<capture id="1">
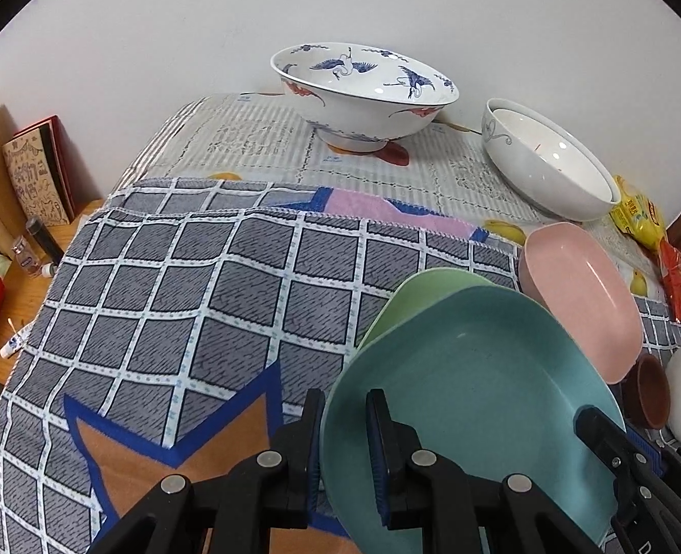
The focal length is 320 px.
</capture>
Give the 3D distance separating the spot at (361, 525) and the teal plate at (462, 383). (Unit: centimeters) 8.2 centimetres.
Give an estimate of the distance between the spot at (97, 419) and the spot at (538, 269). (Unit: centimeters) 32.1 centimetres.
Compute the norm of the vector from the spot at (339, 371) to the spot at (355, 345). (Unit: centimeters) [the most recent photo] 1.8 centimetres.
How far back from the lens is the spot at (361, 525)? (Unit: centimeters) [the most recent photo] 8.7 centimetres.
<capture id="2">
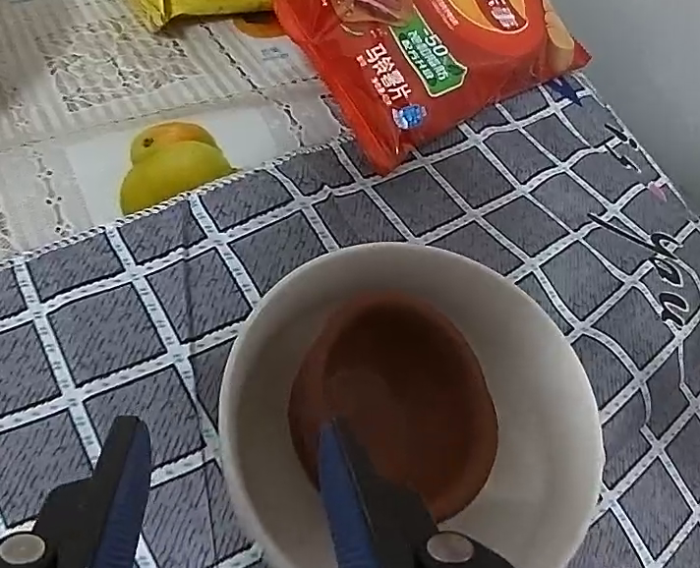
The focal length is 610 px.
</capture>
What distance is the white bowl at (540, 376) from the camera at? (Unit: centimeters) 20.2 centimetres.
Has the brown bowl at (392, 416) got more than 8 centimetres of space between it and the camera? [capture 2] Yes.
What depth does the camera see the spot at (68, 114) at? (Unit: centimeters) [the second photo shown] 27.4 centimetres.
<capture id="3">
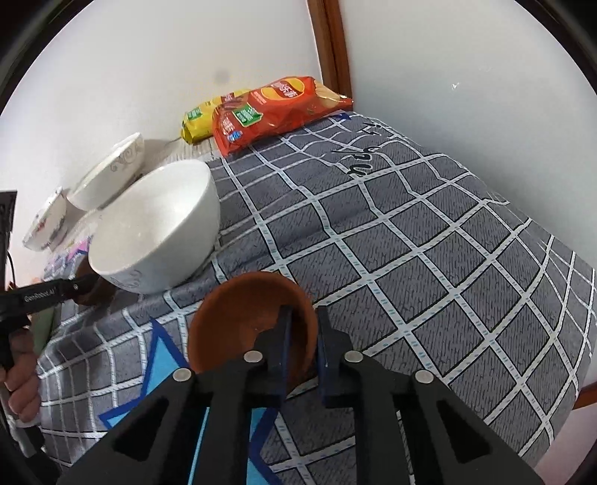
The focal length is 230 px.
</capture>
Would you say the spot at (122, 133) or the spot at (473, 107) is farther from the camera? The spot at (122, 133).
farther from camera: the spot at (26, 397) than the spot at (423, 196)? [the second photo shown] No.
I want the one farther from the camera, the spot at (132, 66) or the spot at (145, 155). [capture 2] The spot at (132, 66).
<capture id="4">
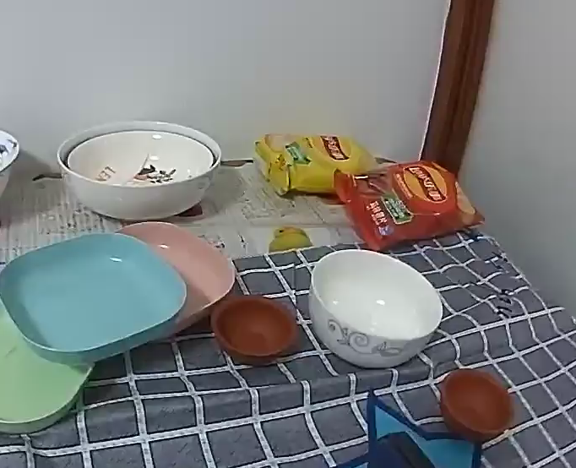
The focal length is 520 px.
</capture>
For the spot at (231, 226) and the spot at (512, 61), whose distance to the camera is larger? The spot at (512, 61).
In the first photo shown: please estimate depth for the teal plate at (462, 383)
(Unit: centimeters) 13.8 centimetres.
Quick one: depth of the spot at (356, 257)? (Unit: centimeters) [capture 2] 19.6 centimetres.
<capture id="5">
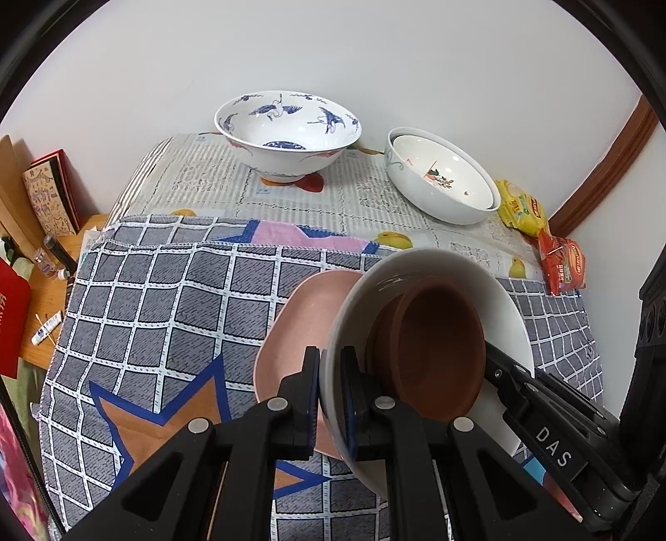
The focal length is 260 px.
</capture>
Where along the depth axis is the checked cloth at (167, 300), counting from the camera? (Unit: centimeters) 18.9 centimetres.
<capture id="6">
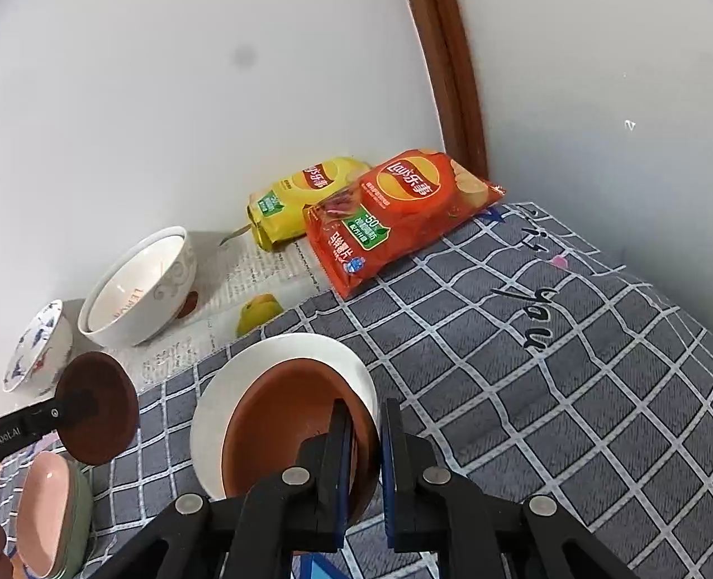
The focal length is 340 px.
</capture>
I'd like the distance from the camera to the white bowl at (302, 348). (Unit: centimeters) 22.5 centimetres.
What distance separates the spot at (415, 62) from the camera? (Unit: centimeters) 46.8 centimetres.
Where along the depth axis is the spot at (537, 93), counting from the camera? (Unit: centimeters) 35.4 centimetres.
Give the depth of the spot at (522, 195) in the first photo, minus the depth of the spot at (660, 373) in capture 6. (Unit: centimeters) 13.8 centimetres.
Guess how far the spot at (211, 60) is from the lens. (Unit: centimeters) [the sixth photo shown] 36.7 centimetres.
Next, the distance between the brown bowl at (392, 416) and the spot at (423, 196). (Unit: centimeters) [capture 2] 13.3 centimetres.
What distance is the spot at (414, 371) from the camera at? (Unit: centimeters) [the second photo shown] 20.4 centimetres.
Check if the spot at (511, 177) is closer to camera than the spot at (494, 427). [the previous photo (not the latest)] No.
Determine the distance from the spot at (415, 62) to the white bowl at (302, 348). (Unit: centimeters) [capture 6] 49.6 centimetres.
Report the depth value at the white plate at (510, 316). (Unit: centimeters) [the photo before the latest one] 12.2 centimetres.
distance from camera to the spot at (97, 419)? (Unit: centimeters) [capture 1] 10.9 centimetres.
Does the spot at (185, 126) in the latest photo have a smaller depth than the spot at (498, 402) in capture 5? No.
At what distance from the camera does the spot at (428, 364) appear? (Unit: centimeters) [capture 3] 10.1 centimetres.
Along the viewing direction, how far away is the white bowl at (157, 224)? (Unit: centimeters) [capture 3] 18.3 centimetres.
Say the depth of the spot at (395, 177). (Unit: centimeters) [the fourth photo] 65.3 centimetres.
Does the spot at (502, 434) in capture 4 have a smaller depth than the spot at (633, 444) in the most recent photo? No.
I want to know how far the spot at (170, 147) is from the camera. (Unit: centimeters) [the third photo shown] 38.4 centimetres.
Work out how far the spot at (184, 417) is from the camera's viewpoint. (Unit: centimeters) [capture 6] 27.1 centimetres.
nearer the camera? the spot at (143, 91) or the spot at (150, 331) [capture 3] The spot at (150, 331).
